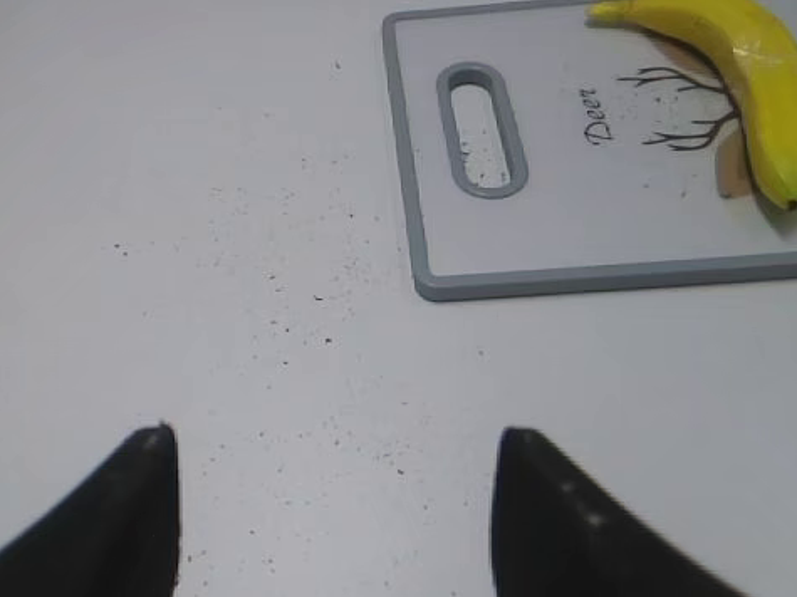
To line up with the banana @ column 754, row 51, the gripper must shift right.
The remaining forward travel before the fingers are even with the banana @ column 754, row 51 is 34 cm.
